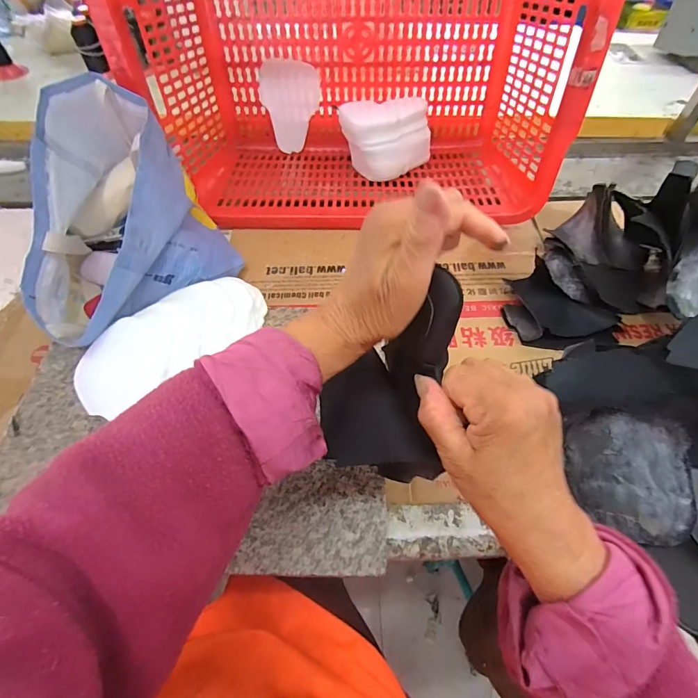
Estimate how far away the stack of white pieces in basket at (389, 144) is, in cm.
68.2
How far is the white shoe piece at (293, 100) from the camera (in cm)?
70.5
